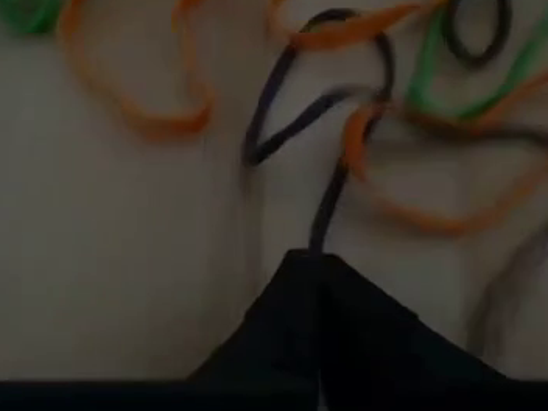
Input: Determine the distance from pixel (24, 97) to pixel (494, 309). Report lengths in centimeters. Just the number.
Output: 12.3
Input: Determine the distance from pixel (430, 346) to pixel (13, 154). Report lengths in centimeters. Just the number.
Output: 10.1
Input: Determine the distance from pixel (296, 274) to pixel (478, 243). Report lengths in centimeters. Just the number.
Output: 5.2
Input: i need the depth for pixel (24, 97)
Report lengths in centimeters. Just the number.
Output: 12.3
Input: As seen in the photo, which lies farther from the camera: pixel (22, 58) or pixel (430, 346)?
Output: pixel (22, 58)
